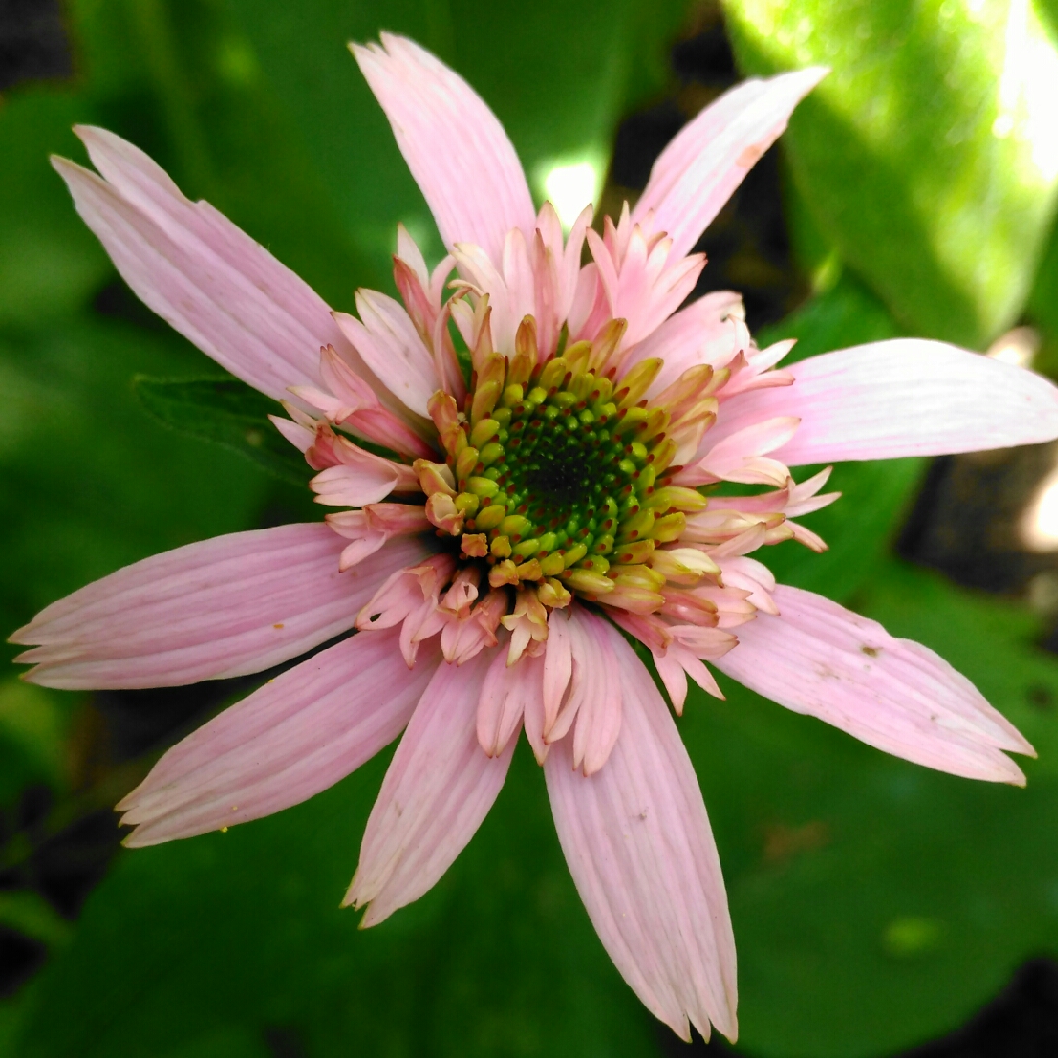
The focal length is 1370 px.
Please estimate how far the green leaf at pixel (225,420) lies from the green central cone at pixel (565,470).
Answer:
3.2 cm
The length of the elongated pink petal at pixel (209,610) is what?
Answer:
3.3 cm
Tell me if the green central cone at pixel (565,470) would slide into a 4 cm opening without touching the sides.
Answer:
yes
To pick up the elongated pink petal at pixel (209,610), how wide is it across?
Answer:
1.1 cm
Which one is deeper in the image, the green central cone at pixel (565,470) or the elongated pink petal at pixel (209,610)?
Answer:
the green central cone
